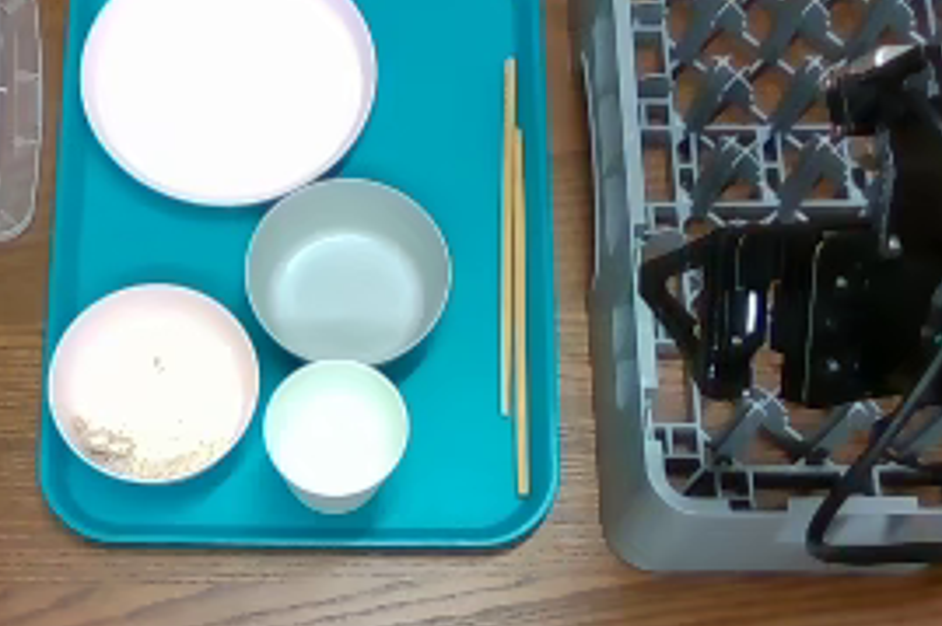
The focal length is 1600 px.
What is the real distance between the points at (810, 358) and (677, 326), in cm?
6.6
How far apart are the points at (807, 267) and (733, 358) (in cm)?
4.4
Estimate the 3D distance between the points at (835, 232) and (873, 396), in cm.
6.7
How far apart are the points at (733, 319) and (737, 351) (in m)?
0.01
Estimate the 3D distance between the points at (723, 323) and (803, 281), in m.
0.03
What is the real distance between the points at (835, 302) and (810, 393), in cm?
3.5
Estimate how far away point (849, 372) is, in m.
0.60
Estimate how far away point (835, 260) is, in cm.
58.7
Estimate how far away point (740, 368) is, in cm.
61.4
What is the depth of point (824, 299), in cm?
58.9
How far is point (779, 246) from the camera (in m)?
0.60
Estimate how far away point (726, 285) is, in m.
0.59
